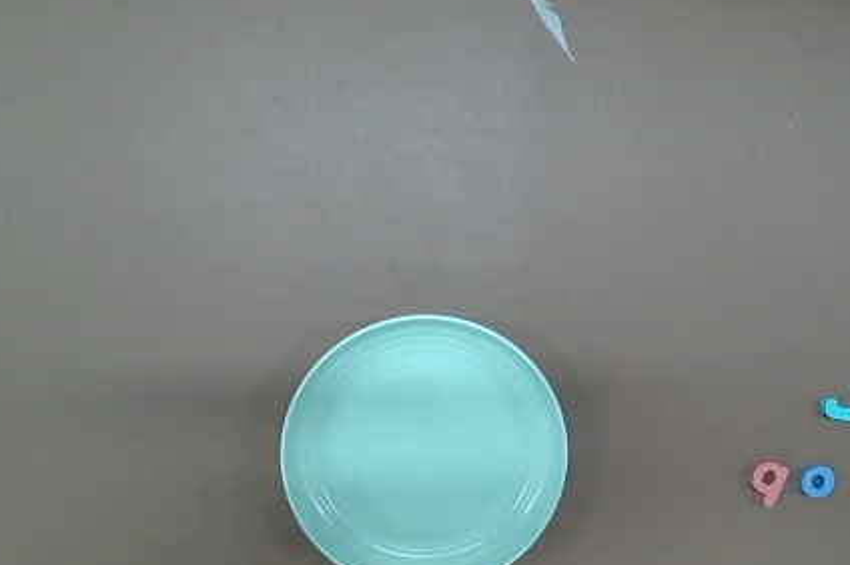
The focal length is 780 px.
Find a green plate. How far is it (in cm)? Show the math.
Position in the image: (423, 447)
Edge pixels: (281, 453), (566, 453)
Apparent span = 566 - 281 = 285 px
True span ≈ 19.7 cm
Depth = focal length * true span / apparent span = 780 * 19.7 / 285 = 53.9 cm
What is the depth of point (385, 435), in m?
0.556
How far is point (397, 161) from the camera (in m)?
0.532
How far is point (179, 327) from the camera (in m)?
0.539
